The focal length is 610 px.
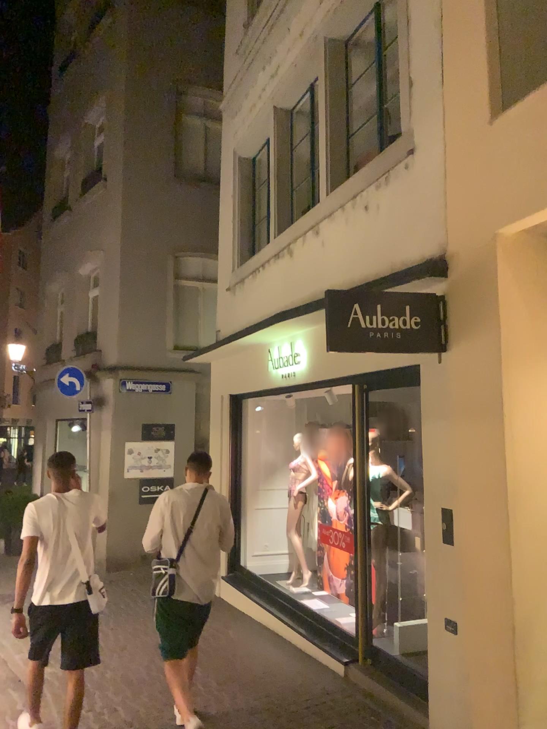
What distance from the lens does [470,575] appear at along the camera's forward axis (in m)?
3.36

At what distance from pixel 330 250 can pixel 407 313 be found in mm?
1388

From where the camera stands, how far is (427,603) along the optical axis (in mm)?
3645

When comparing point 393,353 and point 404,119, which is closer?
point 393,353

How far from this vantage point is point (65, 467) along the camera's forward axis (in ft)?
12.4

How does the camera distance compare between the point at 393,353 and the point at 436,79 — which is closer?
the point at 393,353

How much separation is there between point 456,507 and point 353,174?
2659 millimetres

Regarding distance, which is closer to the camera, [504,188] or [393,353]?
[504,188]

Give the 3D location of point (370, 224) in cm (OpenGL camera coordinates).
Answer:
(73, 99, -455)

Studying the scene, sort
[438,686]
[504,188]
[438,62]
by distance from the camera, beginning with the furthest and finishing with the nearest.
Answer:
[438,62] → [438,686] → [504,188]

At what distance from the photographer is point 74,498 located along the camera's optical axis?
3.73m

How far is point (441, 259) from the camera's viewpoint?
377cm

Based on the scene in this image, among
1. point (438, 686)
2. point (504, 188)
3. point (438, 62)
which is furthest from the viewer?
point (438, 62)

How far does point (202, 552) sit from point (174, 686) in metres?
0.77

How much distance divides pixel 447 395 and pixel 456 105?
172cm

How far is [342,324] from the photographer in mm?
3725

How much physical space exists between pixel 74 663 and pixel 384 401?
114 inches

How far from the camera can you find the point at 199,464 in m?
4.02

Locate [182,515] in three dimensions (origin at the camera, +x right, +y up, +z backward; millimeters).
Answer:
(-574, -1013, -3873)

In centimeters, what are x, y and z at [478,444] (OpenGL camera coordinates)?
(113, -48, -334)

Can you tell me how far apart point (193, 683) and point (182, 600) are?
109 cm

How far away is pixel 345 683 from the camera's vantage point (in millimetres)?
4508

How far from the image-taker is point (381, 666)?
463 centimetres
